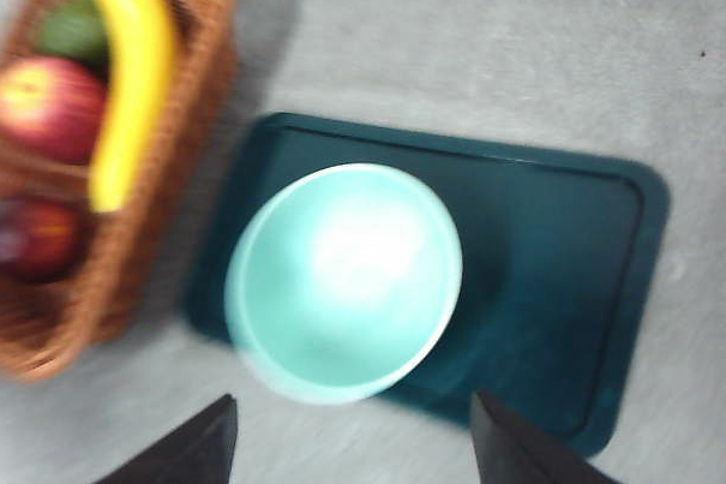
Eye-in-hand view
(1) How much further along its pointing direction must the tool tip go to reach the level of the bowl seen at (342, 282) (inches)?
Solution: Something like 8.1 inches.
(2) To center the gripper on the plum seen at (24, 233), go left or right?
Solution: Left, I think.
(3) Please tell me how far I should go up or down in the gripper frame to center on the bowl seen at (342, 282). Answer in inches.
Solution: In gripper coordinates, the vertical correction needed to align with the bowl seen at (342, 282) is 1.9 inches down.
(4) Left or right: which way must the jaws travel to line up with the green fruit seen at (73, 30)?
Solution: For the green fruit seen at (73, 30), it's left.
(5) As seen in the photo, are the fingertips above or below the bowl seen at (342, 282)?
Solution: In the photo, the fingertips are below the bowl seen at (342, 282).
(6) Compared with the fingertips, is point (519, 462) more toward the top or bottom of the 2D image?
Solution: Point (519, 462) is closer to the bottom edge than the fingertips.
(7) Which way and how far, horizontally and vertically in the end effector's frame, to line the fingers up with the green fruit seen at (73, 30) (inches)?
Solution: It's 7.7 inches to the left and 3.9 inches up in the gripper's frame.
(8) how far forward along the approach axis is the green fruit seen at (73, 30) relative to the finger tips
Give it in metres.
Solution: That'd be 0.315 metres.
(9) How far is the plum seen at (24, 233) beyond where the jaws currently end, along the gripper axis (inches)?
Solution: I'd say 9.1 inches.
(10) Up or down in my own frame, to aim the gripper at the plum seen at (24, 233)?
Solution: In the gripper frame, pointing straight at the plum seen at (24, 233) requires the gripper to move down.
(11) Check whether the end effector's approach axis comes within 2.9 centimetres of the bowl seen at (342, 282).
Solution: No.
